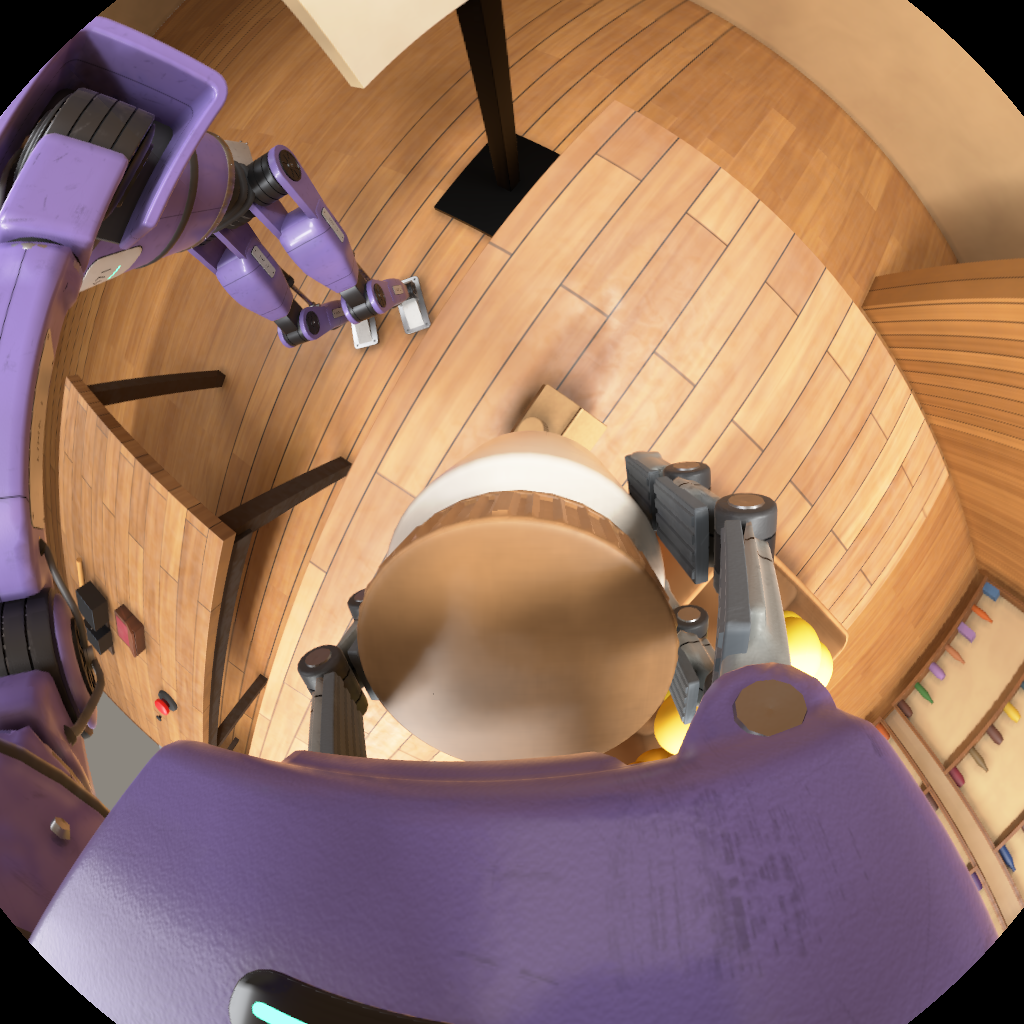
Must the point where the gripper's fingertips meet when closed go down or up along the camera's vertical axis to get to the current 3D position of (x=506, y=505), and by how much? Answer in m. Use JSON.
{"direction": "up", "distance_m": 0.026}

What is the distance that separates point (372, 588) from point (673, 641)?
0.219ft

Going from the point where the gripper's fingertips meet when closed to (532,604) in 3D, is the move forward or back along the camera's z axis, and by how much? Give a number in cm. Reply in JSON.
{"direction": "back", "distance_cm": 6.7}

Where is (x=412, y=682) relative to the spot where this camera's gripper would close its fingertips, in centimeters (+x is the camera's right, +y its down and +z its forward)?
(-3.0, 1.6, -5.8)

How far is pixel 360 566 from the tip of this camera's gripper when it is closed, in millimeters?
558

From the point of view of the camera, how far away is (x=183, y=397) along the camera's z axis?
138.3cm

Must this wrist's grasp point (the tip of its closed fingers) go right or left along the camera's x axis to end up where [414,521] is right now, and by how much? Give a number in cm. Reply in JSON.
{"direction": "left", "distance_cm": 3.3}

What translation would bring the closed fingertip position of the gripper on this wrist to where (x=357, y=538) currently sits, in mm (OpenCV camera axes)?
(-263, 19, 468)

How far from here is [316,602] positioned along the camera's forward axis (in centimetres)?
66.5

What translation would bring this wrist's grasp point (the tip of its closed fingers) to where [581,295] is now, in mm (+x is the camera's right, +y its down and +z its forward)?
(90, -322, 329)

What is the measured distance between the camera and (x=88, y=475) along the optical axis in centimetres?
67.3

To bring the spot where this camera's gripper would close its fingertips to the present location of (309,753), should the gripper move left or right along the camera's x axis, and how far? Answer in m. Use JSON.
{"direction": "left", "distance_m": 0.033}

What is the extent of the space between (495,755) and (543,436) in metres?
0.116

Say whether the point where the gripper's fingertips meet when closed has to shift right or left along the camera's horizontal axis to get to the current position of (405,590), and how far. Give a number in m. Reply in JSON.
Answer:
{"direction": "left", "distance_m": 0.028}

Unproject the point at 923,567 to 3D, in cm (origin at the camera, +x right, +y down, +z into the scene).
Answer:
(259.6, 35.0, 145.2)

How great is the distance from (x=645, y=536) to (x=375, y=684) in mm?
82

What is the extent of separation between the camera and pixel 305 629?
0.690 meters

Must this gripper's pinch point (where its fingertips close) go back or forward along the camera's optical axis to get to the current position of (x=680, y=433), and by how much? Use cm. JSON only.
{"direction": "forward", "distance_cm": 38.3}

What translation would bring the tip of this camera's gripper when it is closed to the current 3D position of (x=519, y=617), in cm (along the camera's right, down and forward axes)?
(-0.4, -0.3, -6.6)

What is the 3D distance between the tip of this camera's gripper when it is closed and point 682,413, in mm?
476
